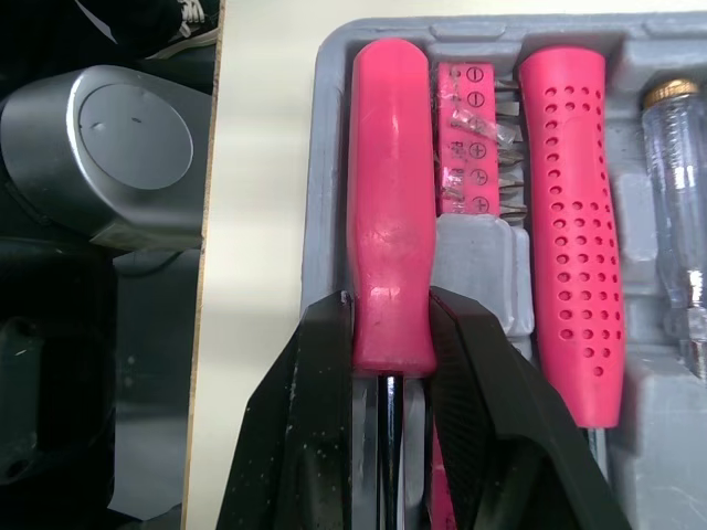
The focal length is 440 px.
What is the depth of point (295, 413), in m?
0.060
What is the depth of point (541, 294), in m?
0.103
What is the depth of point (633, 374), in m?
0.100
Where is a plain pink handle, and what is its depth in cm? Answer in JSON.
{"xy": [391, 168], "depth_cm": 9.9}
